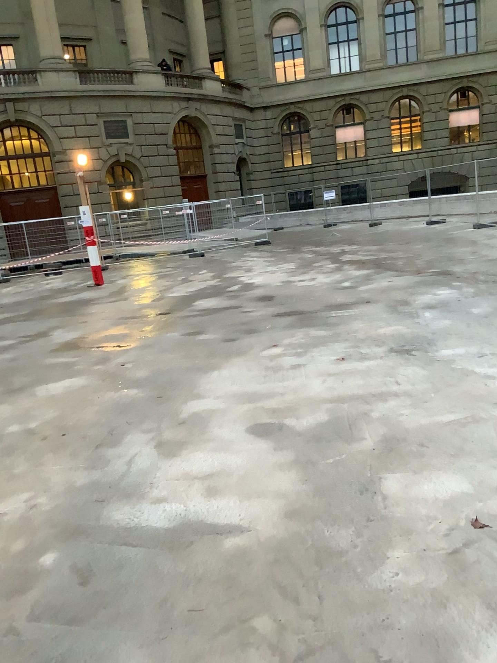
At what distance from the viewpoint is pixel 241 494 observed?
286 centimetres

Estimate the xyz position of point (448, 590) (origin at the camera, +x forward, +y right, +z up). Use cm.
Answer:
(204, 74, -99)

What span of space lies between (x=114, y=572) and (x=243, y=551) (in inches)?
22.4

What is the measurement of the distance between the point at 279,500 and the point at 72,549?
1.02m

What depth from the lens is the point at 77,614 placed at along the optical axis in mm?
2168

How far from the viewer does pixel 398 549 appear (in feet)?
7.52

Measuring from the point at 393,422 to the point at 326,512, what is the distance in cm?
102

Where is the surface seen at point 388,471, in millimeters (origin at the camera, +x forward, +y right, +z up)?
(2867, 736, -768)

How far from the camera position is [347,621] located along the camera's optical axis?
1.96m

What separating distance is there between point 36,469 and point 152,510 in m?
1.05

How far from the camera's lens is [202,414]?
396 cm

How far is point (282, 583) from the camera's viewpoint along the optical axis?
86.6 inches

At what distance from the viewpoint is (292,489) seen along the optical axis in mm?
2836

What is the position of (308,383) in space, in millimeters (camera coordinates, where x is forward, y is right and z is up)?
(4336, 479, -466)

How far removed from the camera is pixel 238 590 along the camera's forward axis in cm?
219

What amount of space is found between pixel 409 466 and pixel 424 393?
104 cm

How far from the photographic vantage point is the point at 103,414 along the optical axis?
4.18 m
